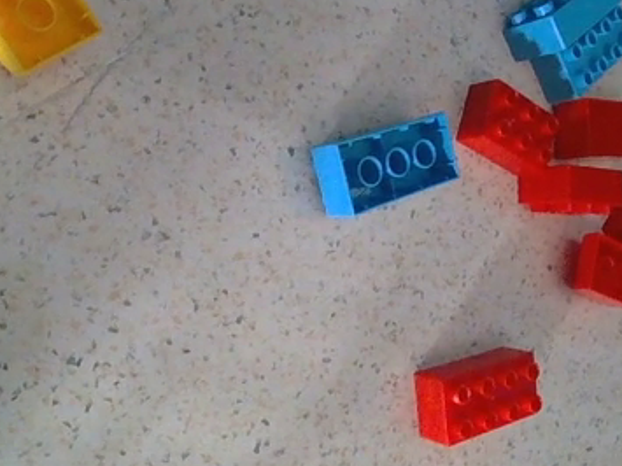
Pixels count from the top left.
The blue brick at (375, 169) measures 0.031 metres across.
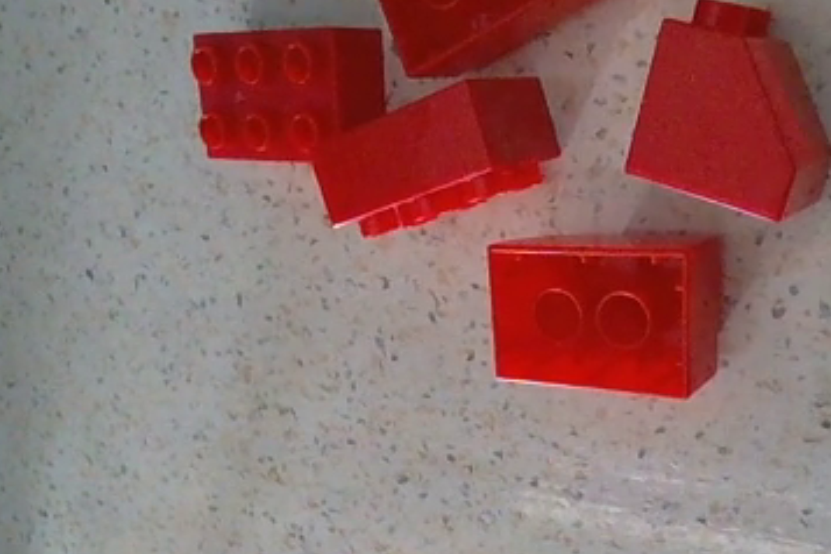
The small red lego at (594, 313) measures 0.033 metres across.
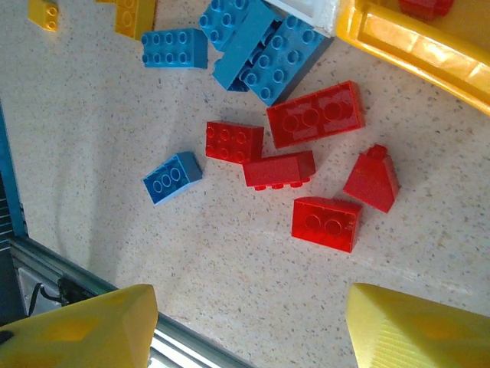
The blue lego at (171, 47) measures 0.032 metres across.
